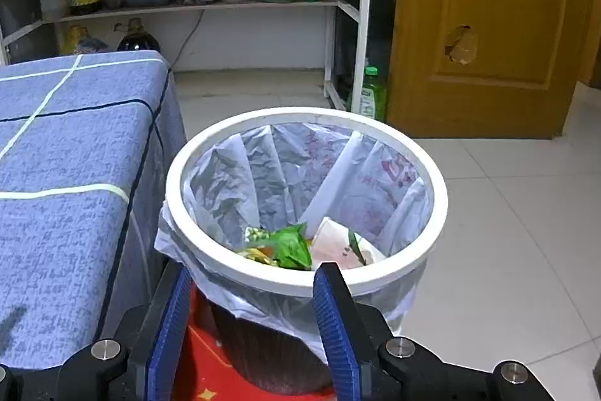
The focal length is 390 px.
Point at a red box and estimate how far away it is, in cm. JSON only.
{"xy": [246, 391], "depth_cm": 42.6}
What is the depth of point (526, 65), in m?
1.028
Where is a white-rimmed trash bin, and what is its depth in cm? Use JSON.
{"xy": [432, 189], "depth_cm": 31.0}
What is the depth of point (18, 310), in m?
0.188
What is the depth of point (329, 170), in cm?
42.7
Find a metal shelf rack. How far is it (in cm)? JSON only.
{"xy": [186, 3], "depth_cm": 111.4}
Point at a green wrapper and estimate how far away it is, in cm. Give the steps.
Position in the image: (287, 246)
Endpoints: (244, 247), (309, 247)
Size in pixels = 309 - 244 = 65 px
Actual size: about 7.1 cm
Distance from the camera = focal length * actual size / size in pixels = 390 * 7.1 / 65 = 42.6 cm
